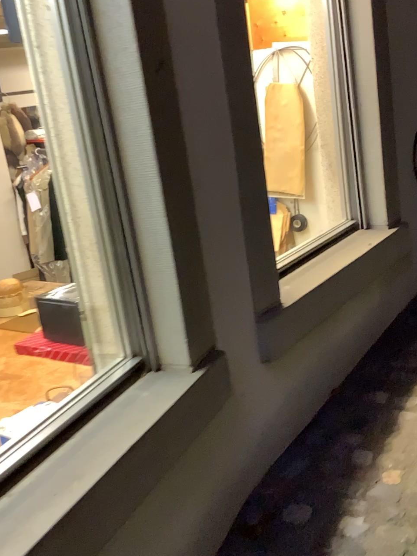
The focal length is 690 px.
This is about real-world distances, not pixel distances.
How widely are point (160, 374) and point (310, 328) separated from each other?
710 mm

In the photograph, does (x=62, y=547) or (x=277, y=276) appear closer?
(x=62, y=547)

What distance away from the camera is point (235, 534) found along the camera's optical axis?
1912mm

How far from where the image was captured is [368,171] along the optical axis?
2809mm

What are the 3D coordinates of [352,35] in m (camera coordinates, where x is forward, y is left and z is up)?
(2.70, -0.57, 0.96)

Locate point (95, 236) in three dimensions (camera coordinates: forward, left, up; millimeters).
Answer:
(1822, 297, 107)

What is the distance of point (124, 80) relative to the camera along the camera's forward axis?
156 centimetres

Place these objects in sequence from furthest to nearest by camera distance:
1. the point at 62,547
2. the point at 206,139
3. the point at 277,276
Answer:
1. the point at 277,276
2. the point at 206,139
3. the point at 62,547

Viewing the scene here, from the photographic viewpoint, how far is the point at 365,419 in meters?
2.30

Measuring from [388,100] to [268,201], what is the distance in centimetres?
88

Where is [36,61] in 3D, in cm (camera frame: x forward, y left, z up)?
(169, 42, 53)

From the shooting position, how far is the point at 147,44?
158 cm

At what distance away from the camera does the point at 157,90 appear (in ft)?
5.34

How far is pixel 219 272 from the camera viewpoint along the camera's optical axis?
1.90m

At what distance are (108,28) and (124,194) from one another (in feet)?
1.25

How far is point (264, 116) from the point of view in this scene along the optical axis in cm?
229

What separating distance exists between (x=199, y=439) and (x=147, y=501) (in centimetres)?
28

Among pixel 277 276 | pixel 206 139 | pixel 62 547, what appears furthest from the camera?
pixel 277 276

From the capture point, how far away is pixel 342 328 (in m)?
2.53

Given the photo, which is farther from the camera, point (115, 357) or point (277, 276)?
point (277, 276)

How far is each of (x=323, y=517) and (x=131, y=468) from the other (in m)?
0.71

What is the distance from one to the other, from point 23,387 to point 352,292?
1385 mm
